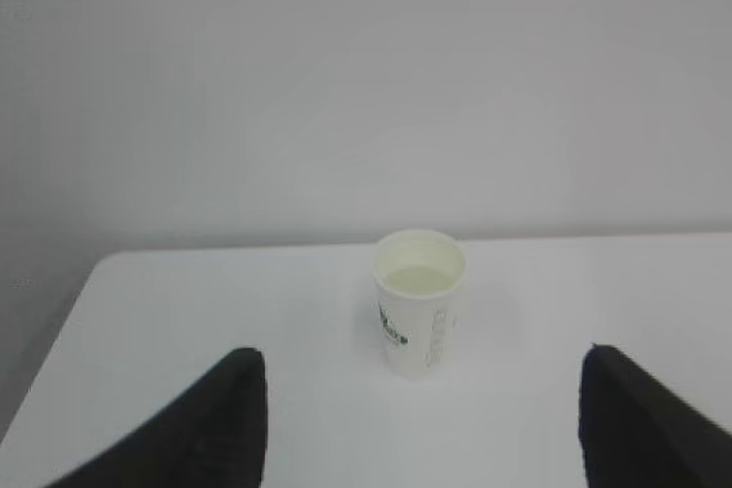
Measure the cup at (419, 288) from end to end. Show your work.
Actual span ≈ 12.9 cm
Opposite edges: (419, 229), (419, 372)
Apparent span = 372 − 229 = 143 px
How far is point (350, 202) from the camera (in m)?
0.727
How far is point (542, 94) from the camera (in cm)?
64.6
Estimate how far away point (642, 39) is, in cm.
61.2
